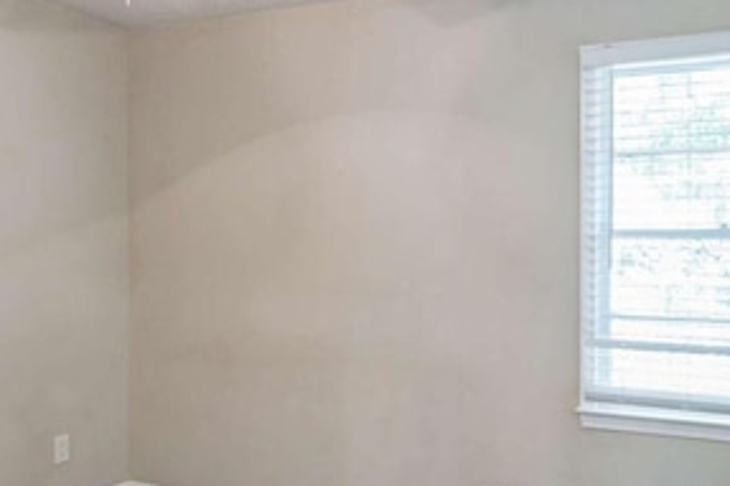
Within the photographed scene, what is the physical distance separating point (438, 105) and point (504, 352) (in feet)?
3.64

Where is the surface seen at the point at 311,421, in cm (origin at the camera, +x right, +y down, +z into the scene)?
(-24, 86, 355)

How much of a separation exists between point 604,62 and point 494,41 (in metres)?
0.49

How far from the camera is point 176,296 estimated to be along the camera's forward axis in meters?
3.93

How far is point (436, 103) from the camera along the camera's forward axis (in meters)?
3.21

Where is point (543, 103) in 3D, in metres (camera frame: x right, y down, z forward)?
(0.75, -0.58, 2.97)

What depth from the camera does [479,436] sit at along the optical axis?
3134 millimetres

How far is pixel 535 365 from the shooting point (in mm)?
3000

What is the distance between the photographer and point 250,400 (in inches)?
146

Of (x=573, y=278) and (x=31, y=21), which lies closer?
(x=573, y=278)

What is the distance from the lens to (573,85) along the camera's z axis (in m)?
2.91

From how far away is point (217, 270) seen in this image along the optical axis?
3.79 meters

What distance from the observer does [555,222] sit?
2946 mm

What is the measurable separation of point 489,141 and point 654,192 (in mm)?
721

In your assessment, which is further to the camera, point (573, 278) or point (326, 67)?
point (326, 67)

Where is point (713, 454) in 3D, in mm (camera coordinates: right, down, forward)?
(1324, 799, 2640)

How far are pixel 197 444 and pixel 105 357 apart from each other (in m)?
0.66

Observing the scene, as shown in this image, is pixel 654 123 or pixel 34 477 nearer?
pixel 654 123

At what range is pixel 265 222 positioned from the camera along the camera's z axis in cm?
365

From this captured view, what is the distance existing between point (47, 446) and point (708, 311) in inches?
120

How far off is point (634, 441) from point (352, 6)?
7.45ft
